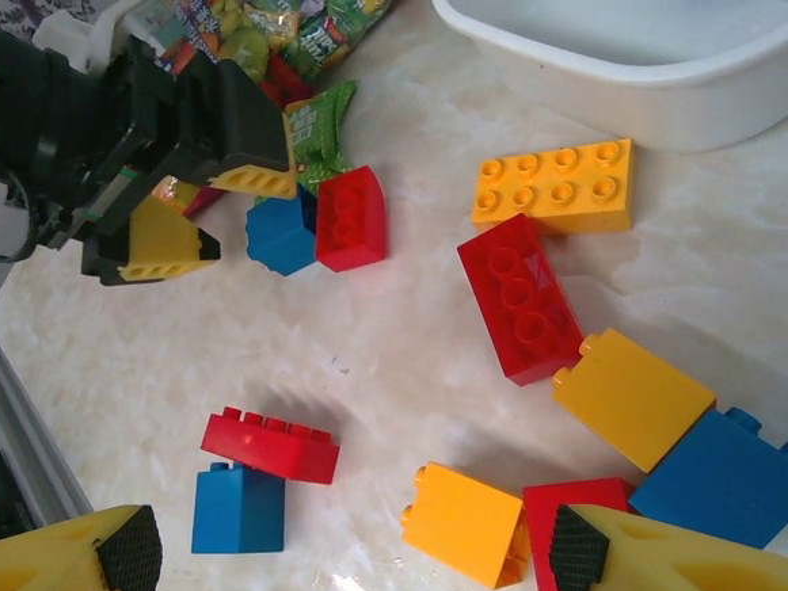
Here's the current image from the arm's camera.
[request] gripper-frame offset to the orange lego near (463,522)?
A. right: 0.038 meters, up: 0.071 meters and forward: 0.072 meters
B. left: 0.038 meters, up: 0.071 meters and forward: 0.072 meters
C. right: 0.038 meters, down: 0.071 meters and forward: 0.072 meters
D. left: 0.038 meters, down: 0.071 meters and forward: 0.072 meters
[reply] C
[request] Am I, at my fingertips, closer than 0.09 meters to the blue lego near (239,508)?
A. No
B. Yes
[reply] A
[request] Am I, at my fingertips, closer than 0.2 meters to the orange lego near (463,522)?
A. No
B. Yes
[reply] B
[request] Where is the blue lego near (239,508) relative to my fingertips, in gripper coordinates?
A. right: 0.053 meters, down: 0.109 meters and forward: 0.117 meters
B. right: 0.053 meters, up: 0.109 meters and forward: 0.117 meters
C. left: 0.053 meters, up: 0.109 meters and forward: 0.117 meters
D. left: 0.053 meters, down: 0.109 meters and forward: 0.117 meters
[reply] D
